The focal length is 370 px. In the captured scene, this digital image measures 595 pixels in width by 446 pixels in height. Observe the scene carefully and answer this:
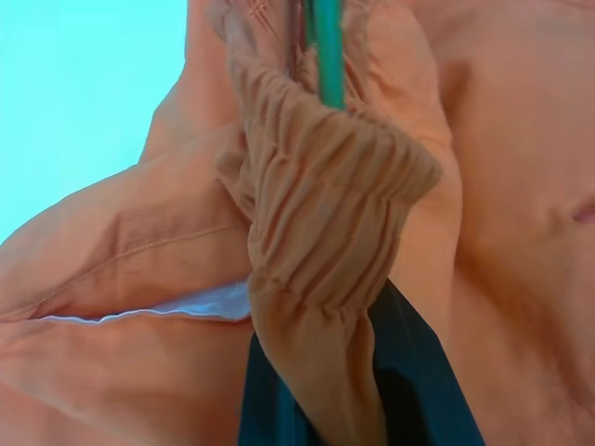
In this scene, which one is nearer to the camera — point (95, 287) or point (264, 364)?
point (264, 364)

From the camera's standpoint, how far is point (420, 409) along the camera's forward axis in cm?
5.5

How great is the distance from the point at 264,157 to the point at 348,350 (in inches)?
1.41

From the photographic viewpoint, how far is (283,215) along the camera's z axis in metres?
0.060

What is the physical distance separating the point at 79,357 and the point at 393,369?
0.087 meters

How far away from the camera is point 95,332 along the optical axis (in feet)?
0.335

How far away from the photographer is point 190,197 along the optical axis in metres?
0.108

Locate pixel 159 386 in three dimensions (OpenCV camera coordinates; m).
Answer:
(-0.036, 0.042, 0.095)

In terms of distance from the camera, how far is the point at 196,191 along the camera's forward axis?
0.355 feet

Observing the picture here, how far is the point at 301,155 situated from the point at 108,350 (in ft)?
0.264

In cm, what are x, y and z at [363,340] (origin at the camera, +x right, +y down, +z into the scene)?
(1.1, 1.9, 6.0)

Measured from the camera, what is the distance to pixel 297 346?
0.058 metres

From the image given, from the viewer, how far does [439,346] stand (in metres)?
0.062

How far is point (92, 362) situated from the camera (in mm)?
99

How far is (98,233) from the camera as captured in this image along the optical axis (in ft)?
0.354

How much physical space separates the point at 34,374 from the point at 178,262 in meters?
0.049

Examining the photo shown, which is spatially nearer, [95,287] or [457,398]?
[457,398]

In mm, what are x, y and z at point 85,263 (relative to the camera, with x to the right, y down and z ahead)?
(-62, 11, 107)

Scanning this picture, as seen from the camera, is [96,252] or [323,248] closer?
[323,248]

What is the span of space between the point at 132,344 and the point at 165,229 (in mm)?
33

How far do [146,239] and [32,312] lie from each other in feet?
0.132
